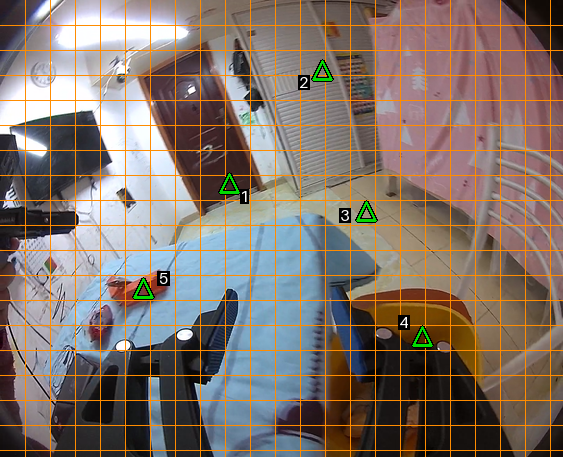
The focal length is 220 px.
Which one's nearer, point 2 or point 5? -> Point 5
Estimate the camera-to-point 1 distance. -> 256 centimetres
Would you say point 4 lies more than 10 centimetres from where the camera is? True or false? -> True
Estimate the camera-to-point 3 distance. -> 161 centimetres
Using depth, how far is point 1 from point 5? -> 246 centimetres
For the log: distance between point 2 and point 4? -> 212 centimetres
